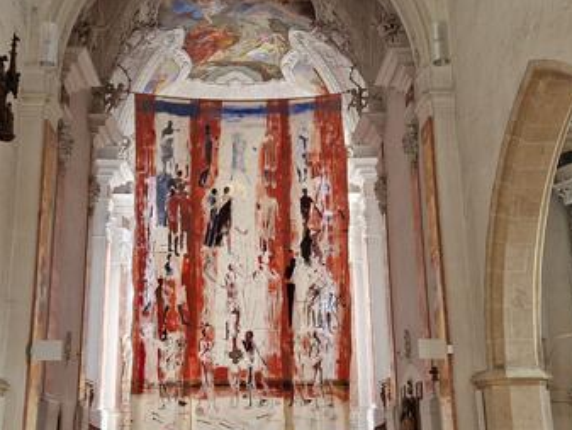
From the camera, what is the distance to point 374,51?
14.4 meters

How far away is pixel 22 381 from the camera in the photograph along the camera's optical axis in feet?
30.8

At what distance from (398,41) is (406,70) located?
600 mm

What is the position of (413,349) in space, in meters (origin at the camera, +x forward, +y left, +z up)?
(12.62, -2.03, -2.15)

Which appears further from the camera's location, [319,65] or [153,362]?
[319,65]

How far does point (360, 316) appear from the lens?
20237mm

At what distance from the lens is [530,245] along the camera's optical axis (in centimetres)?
900

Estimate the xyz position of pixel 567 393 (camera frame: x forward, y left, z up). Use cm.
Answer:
(1114, -394, -250)

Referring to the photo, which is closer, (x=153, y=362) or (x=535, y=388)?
(x=535, y=388)

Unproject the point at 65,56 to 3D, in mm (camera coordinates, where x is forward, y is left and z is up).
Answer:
(11646, 3325, 2377)

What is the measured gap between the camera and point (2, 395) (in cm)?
899

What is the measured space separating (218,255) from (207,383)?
8.54 ft

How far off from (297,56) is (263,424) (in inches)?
334

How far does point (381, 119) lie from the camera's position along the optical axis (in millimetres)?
14569

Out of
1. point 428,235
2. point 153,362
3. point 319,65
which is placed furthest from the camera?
point 319,65

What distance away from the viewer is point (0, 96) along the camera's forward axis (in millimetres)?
5779

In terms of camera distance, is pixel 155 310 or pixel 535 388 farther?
pixel 155 310

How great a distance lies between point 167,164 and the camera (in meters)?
16.0

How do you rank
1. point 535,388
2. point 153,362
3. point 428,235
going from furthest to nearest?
point 153,362 → point 428,235 → point 535,388

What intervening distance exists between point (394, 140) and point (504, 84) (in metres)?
5.28

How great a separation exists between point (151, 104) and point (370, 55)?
4.58 m

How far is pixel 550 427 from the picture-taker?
882 cm

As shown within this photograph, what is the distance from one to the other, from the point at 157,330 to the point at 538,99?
925 cm
